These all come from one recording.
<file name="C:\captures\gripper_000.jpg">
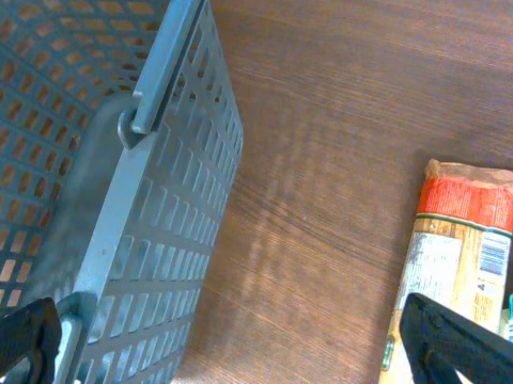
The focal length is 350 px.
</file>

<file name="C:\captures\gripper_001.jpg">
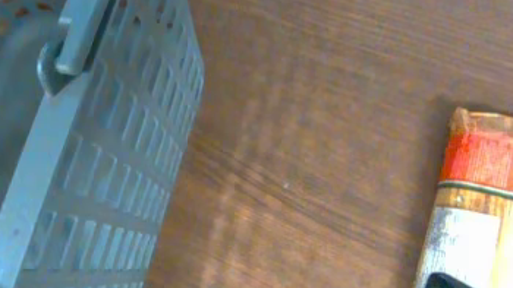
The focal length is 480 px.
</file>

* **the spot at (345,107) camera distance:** 0.441 m
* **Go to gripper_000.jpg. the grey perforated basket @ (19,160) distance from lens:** 0.375 m
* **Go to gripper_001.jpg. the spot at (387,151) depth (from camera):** 0.426 m
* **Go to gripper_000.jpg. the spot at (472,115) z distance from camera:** 0.413 m
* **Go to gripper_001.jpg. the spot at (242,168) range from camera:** 0.437 m
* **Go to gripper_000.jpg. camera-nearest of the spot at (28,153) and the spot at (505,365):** the spot at (505,365)
